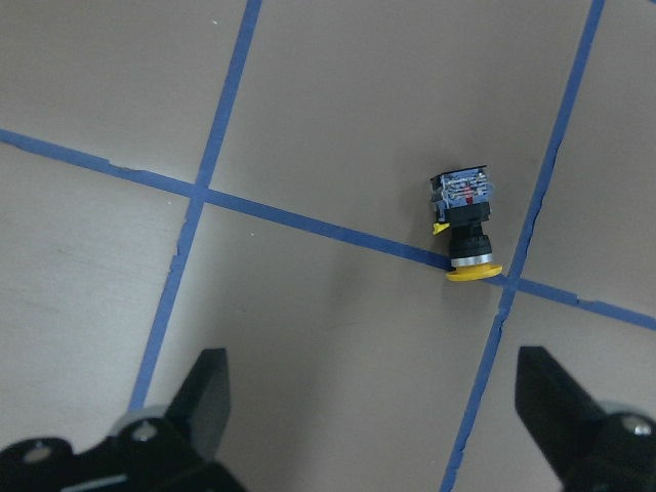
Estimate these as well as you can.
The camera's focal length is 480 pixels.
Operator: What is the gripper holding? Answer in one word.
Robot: Nothing
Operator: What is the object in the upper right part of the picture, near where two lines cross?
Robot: It is a small, mostly black device or part with a round yellow end.
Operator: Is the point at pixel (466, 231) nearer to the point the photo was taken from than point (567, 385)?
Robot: No.
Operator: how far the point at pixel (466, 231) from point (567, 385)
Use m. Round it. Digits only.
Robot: 0.21
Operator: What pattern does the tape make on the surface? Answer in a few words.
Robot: Blue crossing lines, like a grid
